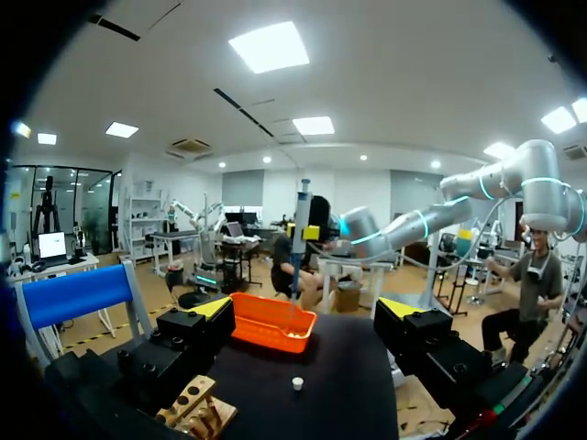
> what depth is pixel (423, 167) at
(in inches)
Approx. 164.9 inches.
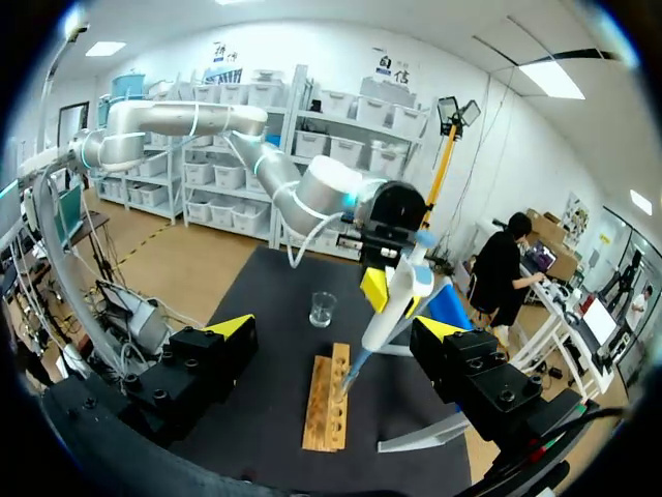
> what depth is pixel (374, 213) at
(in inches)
Approx. 10.6 inches.
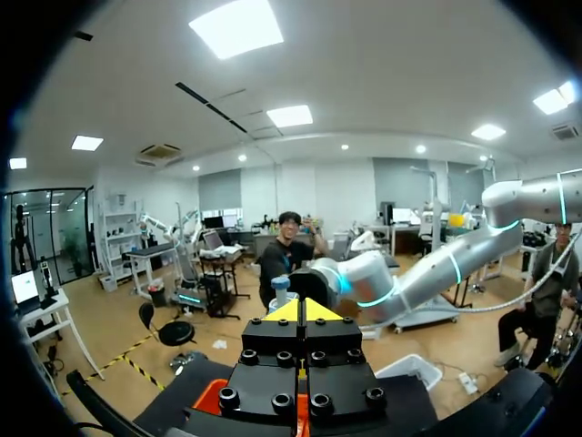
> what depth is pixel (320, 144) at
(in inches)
Approx. 145.6 inches.
